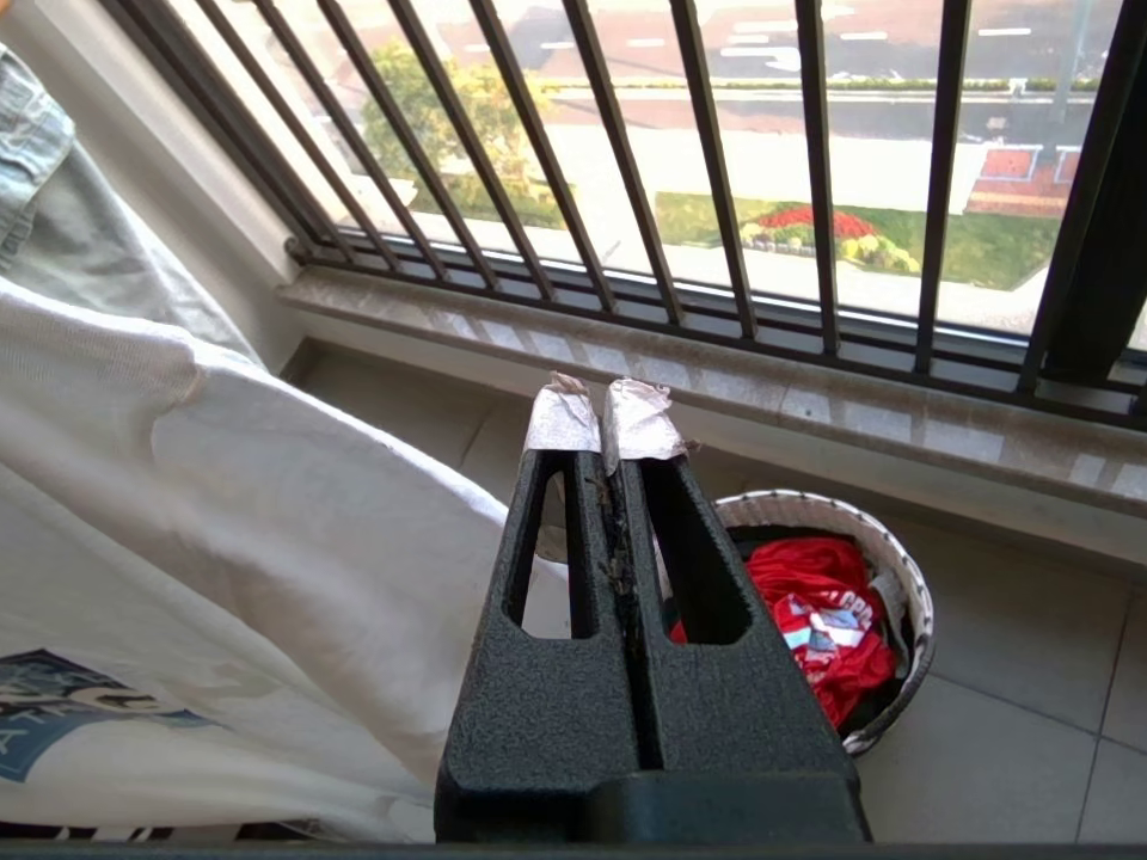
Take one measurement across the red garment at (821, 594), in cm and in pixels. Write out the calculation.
Real size ≈ 21.3 cm
Opposite edges: (791, 539), (872, 688)
Size in the image = √((872 - 791)² + (688 - 539)²) = 170 px
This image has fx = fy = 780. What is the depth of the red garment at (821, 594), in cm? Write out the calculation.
Depth = focal length × real size / size in the image = 780 × 21.3 / 170 = 97.7 cm
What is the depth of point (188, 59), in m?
1.393
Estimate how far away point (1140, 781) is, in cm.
99.6
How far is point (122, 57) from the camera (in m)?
1.374
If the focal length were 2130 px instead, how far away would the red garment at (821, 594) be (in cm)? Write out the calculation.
Depth = focal length × real size / size in the image = 2130 × 21.3 / 170 = 266.9 cm
